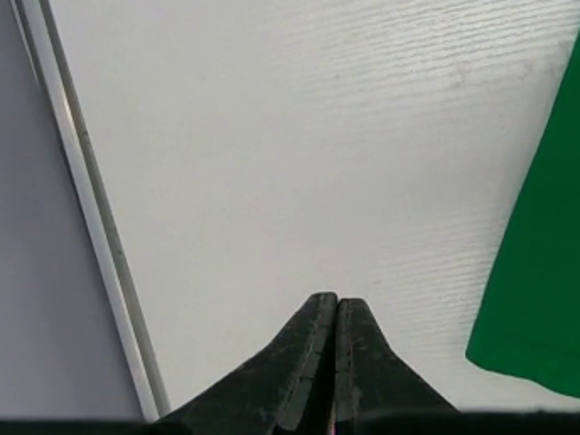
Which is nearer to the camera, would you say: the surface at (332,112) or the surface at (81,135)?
surface at (332,112)
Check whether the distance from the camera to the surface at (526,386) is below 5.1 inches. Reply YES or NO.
NO
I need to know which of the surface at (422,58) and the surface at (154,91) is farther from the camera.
surface at (154,91)
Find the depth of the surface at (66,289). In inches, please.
16.4
